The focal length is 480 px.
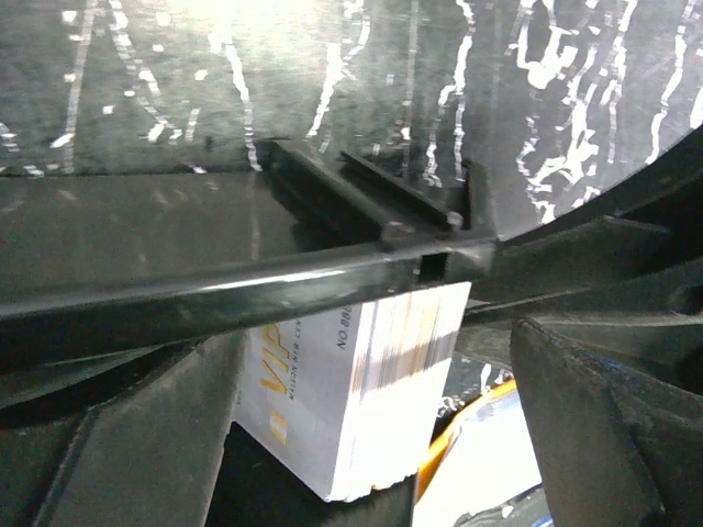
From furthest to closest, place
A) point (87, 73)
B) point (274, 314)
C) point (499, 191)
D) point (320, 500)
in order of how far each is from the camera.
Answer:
point (499, 191) → point (320, 500) → point (87, 73) → point (274, 314)

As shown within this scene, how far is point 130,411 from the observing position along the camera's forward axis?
0.084 metres

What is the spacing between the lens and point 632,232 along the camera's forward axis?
0.145 meters

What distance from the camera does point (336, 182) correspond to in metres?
0.119

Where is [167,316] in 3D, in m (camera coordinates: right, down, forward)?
(-0.030, 0.009, 0.080)

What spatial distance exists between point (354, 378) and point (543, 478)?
5.4 centimetres

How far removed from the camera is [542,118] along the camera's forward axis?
0.193 m

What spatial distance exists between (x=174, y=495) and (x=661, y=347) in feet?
0.451

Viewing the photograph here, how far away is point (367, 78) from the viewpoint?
15.0 centimetres

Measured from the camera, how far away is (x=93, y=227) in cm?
10.1

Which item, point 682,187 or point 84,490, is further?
point 682,187

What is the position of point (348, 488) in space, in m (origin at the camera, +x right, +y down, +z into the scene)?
(-0.001, 0.071, 0.148)

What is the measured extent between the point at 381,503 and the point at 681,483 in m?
0.114

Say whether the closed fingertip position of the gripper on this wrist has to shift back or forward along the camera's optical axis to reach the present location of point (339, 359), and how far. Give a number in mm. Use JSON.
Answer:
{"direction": "back", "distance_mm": 24}

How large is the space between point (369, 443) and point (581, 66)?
0.169 m

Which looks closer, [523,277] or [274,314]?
[274,314]

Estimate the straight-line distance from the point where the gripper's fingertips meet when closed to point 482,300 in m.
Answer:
0.053

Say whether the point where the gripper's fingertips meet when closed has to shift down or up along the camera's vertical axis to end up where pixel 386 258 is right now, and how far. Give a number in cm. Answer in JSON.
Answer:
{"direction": "up", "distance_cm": 2.0}

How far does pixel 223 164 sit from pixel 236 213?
0.034 m

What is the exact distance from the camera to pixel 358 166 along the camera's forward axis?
0.140 m

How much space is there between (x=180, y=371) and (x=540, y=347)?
0.282 ft

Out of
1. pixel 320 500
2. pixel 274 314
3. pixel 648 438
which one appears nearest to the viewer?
pixel 648 438

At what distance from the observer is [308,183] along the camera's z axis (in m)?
0.127

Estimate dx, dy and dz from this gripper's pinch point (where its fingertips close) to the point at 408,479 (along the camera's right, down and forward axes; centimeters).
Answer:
(1.2, 5.6, 1.5)

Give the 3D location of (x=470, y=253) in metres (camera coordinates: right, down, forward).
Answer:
(0.025, -0.002, 0.098)

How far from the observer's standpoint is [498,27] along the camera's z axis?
6.41 inches

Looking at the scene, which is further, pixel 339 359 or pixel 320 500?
pixel 320 500
